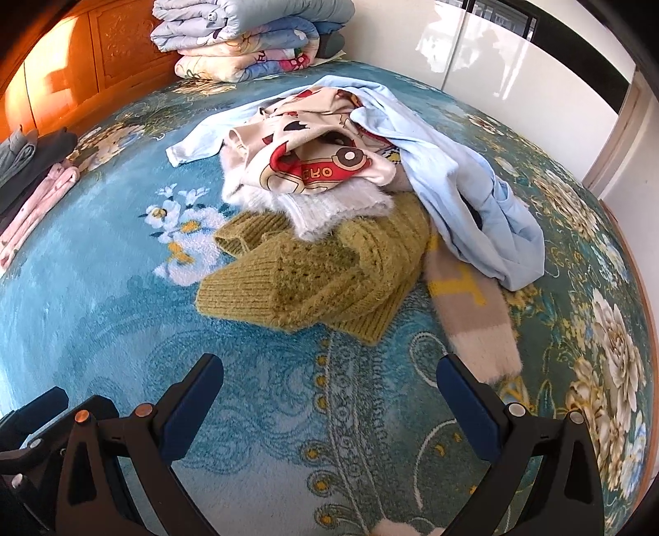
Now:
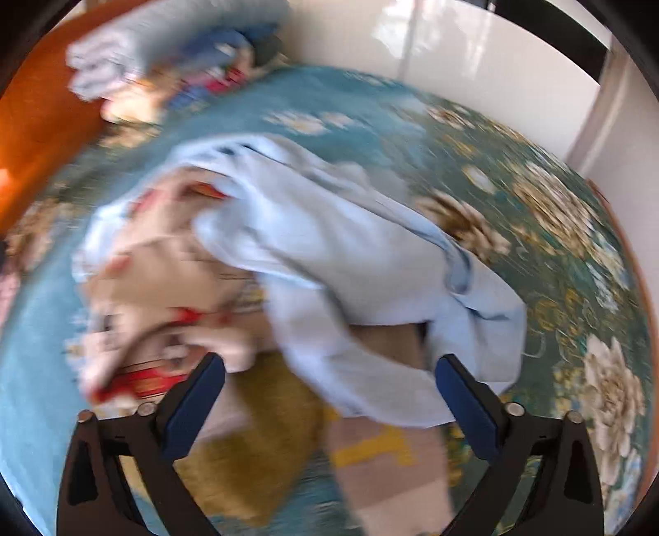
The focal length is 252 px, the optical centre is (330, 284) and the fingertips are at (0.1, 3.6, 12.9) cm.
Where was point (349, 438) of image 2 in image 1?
[442, 272]
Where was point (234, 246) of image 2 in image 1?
[376, 126]
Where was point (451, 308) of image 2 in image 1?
[497, 210]
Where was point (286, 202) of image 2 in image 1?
[405, 116]
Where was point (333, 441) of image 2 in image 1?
[431, 271]
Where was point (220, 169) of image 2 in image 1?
[355, 93]
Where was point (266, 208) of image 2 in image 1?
[394, 114]
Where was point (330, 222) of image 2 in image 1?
[430, 133]
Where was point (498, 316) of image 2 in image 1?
[525, 232]
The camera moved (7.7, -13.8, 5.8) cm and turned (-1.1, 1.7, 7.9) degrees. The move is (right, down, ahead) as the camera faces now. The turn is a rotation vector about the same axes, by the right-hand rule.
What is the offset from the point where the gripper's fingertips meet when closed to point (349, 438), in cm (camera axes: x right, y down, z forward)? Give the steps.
In image 1: (442, 272)
Lens distortion: too large to triangulate
Depth ≈ 15.7 cm
Right of the camera ≈ 1.4 cm
Down from the camera ≈ 11.1 cm
From the fingertips = (right, down, depth) - fingertips = (1.4, 11.1, 15.7) - (0.1, 3.6, 12.9) = (1.3, 7.5, 2.8) cm
Between the fingers? no
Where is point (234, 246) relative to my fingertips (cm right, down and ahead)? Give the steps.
In image 1: (376, 126)
Lens distortion: too large to triangulate
Depth ≈ 14.9 cm
Right of the camera ≈ -6.0 cm
Down from the camera ≈ -2.4 cm
From the fingertips = (right, down, depth) - fingertips = (-6.0, -2.4, 14.9) - (0.1, 3.6, 12.9) = (-6.1, -6.0, 2.0) cm
Between the fingers? no
